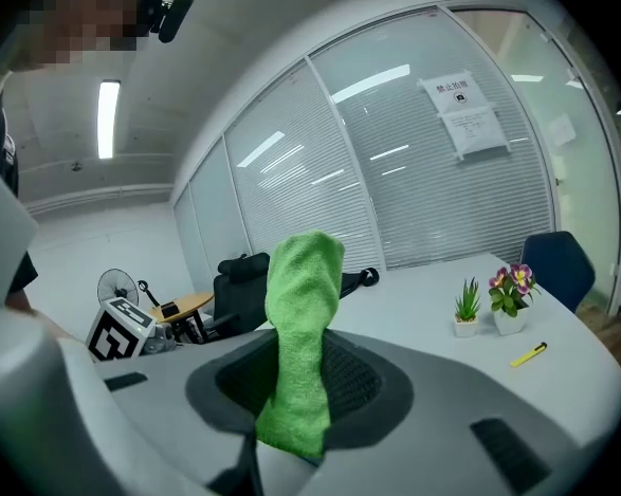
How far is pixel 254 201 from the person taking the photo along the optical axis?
4.273 feet

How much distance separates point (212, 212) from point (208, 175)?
1.493 feet

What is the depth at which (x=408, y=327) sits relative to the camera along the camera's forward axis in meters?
0.368

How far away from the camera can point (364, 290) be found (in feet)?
2.317

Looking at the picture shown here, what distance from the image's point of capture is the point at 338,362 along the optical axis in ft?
0.240

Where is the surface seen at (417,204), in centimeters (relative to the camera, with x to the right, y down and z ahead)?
(55.6, -22.7, 74.0)

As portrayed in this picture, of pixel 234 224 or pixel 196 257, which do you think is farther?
pixel 196 257

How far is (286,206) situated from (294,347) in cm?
113.5

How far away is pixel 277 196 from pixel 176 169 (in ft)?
8.372

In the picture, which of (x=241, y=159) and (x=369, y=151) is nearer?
(x=369, y=151)

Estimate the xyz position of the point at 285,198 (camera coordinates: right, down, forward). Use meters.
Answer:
(-0.184, -0.366, 1.133)

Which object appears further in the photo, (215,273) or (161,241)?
(161,241)

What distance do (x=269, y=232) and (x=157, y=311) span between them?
1.597 meters

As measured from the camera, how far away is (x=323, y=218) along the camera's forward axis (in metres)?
1.019

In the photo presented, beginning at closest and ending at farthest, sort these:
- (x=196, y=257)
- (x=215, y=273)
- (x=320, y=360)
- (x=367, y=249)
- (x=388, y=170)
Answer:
(x=320, y=360) → (x=388, y=170) → (x=367, y=249) → (x=215, y=273) → (x=196, y=257)

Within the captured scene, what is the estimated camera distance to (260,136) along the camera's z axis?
1.130m

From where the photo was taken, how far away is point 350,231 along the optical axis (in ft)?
3.105

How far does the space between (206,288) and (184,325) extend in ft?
4.742

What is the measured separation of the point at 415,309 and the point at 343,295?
330mm

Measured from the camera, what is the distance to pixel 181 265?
261.2 centimetres

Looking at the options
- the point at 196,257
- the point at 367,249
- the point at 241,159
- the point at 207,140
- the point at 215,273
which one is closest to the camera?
the point at 367,249

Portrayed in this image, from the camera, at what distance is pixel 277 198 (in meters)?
1.170

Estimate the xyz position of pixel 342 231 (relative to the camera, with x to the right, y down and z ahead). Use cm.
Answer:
(19.5, -10.4, 97.3)
